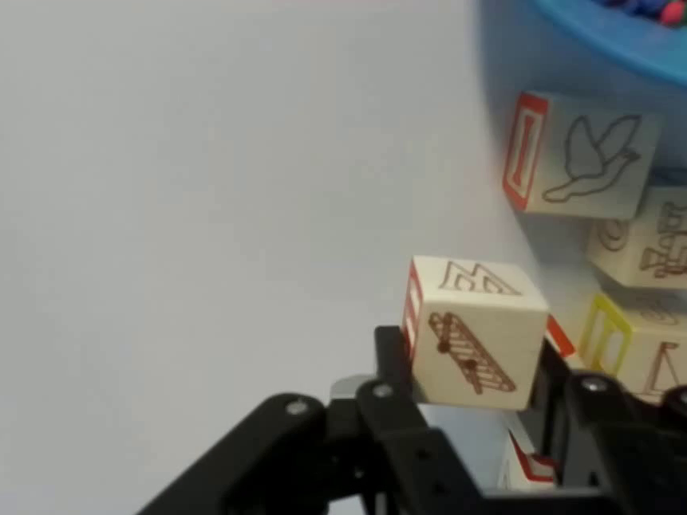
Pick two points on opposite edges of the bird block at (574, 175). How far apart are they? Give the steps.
Physical span: about 2.9 cm
Opposite edges: (566, 215), (590, 104)
Span in the image = sqrt((590 - 566)^2 + (215 - 104)^2) = 114 px
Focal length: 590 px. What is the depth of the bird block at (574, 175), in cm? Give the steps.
Distance from the camera = focal length * physical span / span in the image = 590 * 2.9 / 114 = 15.0 cm
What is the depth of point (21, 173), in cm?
18.4
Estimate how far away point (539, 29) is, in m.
0.165
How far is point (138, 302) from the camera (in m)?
0.204
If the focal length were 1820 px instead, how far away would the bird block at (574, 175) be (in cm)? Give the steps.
Distance from the camera = focal length * physical span / span in the image = 1820 * 2.9 / 114 = 46.3 cm
